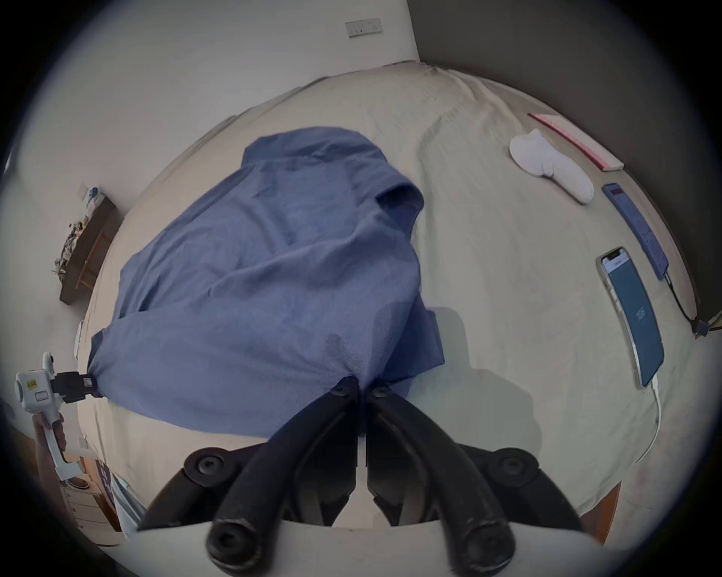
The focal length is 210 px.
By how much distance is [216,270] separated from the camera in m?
0.213

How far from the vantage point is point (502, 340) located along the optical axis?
5.00 inches

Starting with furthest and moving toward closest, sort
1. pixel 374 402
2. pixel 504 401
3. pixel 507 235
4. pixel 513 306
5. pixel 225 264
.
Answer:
pixel 225 264, pixel 507 235, pixel 513 306, pixel 504 401, pixel 374 402

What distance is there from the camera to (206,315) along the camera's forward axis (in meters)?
0.185

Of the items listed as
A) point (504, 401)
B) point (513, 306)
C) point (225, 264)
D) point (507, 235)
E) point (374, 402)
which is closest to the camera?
point (374, 402)

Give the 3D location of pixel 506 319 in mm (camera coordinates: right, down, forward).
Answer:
(106, 22, 132)

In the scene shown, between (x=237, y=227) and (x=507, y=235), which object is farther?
(x=237, y=227)

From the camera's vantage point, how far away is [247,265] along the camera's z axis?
20.4 centimetres

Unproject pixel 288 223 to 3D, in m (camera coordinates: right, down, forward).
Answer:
(-0.077, -0.070, 0.215)

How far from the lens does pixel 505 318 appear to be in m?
0.132

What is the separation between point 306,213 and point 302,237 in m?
0.033

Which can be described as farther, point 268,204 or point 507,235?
point 268,204

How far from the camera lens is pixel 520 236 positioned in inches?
6.19

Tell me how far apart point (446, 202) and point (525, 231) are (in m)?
0.083

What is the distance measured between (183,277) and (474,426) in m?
0.353

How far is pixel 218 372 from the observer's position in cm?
15.9

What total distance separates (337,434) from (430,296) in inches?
4.54

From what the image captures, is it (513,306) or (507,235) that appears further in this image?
(507,235)

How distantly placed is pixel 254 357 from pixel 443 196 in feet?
0.759

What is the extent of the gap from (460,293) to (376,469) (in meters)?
0.128

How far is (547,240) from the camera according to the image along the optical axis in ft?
0.487

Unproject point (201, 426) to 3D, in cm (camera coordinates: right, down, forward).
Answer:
(-15.6, 13.4, 14.2)

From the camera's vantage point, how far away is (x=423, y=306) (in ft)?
0.479
